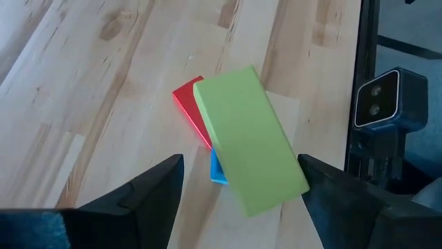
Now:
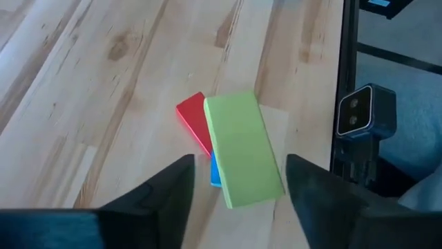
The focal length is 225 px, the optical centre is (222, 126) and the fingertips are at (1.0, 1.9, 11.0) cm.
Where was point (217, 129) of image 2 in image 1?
[213, 117]
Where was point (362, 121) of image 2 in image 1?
[386, 111]
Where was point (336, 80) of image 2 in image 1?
[354, 65]
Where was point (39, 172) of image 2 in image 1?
[20, 163]
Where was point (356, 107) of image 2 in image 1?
[378, 95]
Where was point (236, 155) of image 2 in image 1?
[240, 148]
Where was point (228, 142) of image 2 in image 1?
[228, 132]
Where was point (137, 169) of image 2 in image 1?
[130, 160]
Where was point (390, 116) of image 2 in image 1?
[420, 106]
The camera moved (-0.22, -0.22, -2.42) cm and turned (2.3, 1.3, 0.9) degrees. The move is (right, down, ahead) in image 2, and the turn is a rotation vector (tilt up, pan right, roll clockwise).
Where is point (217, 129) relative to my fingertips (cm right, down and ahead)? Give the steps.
Same point in image 1: (213, 117)
Lens distortion: small
Without the rotation = (213, 117) rotated by (-2.3, -1.3, -0.9) degrees = (208, 126)
Disparity in x = 208 - 217 = -9 px, too small to triangulate
Depth ≈ 11.9 cm
Right of the camera = (x - centre x) * depth / focal length = (217 - 222) * 11.9 / 225 = -0.3 cm
Down from the camera = (y - centre y) * depth / focal length = (129 - 126) * 11.9 / 225 = 0.2 cm
Offset = (right, down, depth) - fingertips = (-0.3, 0.2, 11.9) - (1.0, 1.9, 11.0) = (-1.3, -1.7, 0.9) cm
Would the fingertips close on that exact spot? maybe
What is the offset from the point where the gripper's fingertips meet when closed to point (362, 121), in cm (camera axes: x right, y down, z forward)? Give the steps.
Same point in image 1: (386, 111)
Lens distortion: small
Without the rotation = (386, 111) rotated by (-2.3, -1.3, -0.9) degrees = (378, 118)
Disparity in x = 378 - 362 = 16 px
Pixels from centre = 378 - 222 = 156 px
Depth = (focal length * move right - pixels from centre * move ahead) / disparity = (225 * (-0.22) - 156 * (-2.42)) / 16 = (-49.5 - (-377.52)) / 16 = 328.02 / 16 = 20.5 cm
Right of the camera ≈ 13.0 cm
Down from the camera ≈ -0.5 cm
Offset = (right, down, depth) - fingertips = (13.0, -0.5, 20.5) - (1.0, 1.9, 11.0) = (12.0, -2.4, 9.5) cm
Would the fingertips close on that exact spot? no
